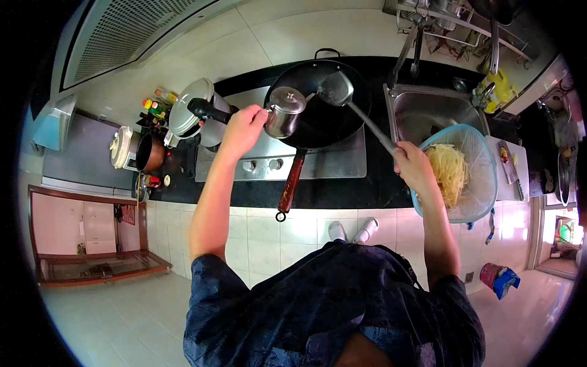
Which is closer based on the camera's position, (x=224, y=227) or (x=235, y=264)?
(x=224, y=227)

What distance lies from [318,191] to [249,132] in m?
0.365

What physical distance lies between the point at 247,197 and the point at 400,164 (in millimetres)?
572

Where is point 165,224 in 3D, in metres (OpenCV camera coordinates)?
(-1.677, 0.487, 1.754)

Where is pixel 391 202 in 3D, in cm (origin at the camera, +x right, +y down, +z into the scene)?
(29.9, 6.7, 60.1)

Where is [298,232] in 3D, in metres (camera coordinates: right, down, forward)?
(-0.045, 0.369, 1.392)

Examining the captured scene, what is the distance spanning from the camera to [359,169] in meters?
0.623

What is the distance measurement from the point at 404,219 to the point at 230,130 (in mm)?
1300

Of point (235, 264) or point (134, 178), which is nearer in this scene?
point (134, 178)

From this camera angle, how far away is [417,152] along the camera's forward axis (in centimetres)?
32.1

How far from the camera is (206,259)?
29.7 centimetres

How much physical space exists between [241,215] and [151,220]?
1.537 m

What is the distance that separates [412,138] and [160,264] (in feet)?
9.035

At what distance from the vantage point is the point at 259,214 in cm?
149.6

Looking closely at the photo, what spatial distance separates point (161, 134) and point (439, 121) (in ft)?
4.928

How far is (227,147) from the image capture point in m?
0.327

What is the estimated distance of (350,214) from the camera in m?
1.340

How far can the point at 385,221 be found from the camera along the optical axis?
123.5 cm

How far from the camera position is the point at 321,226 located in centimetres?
135.4

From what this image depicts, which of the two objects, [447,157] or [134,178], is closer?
[447,157]

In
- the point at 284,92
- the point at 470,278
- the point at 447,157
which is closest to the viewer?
the point at 284,92

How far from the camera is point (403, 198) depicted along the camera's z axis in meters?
0.592

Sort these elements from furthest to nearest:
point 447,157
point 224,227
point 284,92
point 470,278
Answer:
point 470,278
point 447,157
point 284,92
point 224,227
